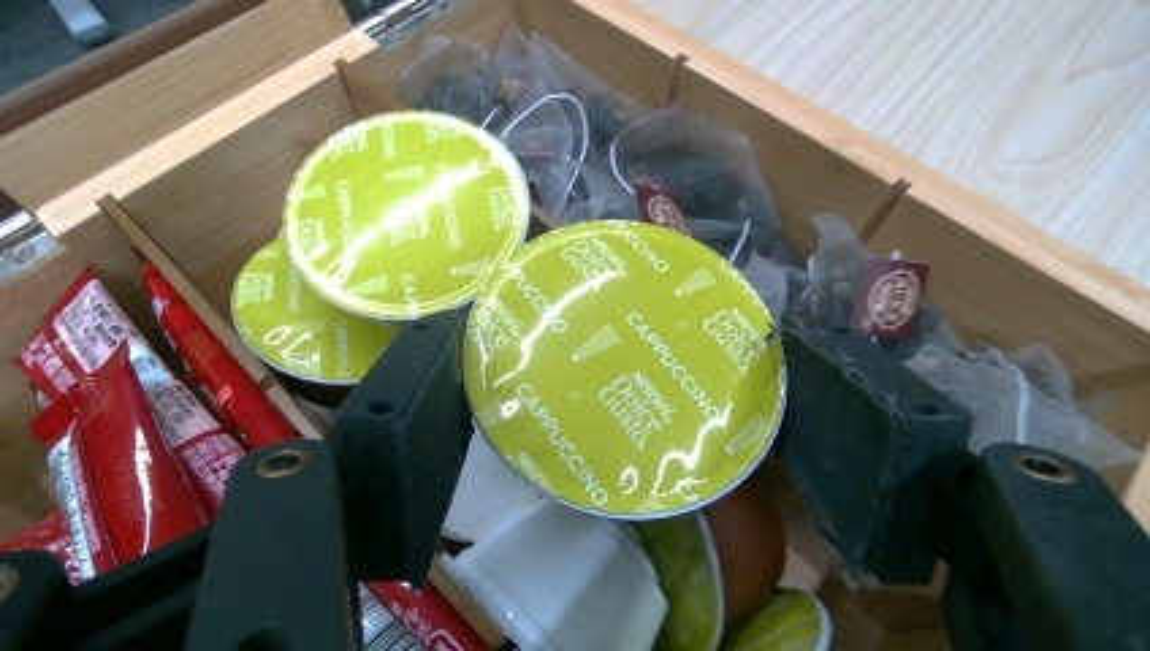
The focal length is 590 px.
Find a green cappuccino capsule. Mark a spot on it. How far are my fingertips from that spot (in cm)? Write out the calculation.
Where the fingertips would meet: at (625, 364), depth ≈ 11.4 cm
Green cappuccino capsule: at (625, 367), depth ≈ 8.6 cm
Forward = object depth − fingertip depth = 8.6 − 11.4 = -2.8 cm
Right of the fingertips ≈ -0.2 cm
Down from the fingertips ≈ -0.1 cm
Straight-line distance = √(forward² + right² + down²) = √((-2.8)² + (-0.2)² + (-0.1)²) = 2.8 cm
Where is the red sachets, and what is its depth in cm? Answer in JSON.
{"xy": [123, 435], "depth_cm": 10.7}
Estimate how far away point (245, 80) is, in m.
0.161
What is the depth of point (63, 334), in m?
0.135
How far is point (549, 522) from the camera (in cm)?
12.3
